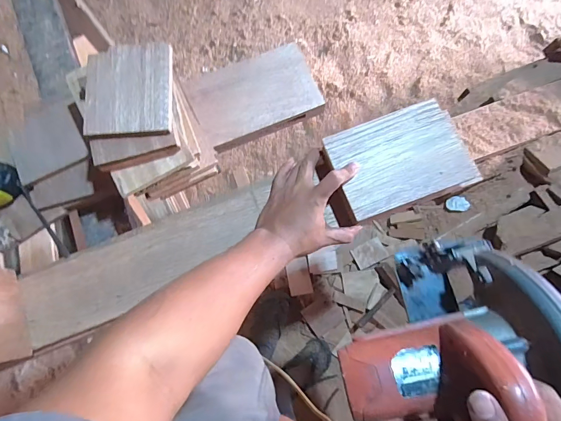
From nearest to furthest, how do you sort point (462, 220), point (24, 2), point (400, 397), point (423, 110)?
1. point (400, 397)
2. point (423, 110)
3. point (24, 2)
4. point (462, 220)

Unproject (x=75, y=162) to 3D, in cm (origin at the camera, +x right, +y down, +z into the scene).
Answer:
(-31.1, -7.3, 54.0)

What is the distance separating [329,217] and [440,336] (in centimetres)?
22.9

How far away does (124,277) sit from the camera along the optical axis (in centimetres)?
52.3

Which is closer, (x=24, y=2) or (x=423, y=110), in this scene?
(x=423, y=110)

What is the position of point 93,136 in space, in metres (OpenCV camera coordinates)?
(-0.230, -0.092, 0.440)

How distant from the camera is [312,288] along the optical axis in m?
1.274

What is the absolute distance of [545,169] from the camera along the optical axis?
3.430 feet

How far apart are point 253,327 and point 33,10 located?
1024mm

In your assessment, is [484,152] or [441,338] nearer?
[441,338]

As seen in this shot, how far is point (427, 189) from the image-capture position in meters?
0.501

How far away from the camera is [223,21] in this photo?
144.4cm

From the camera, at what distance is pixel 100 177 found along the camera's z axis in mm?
545

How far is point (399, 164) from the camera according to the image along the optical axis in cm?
50.3

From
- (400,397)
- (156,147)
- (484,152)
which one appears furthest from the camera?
(484,152)

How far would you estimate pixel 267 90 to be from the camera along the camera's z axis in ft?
1.962

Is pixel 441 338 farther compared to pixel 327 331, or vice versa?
pixel 327 331

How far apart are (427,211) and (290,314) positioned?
1.946 feet

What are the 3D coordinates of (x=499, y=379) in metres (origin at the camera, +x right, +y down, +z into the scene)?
(0.174, 0.135, 0.283)

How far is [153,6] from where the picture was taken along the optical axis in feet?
4.745

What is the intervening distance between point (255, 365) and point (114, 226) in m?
0.400

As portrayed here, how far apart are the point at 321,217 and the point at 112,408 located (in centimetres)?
32.9

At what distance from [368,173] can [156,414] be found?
383 mm
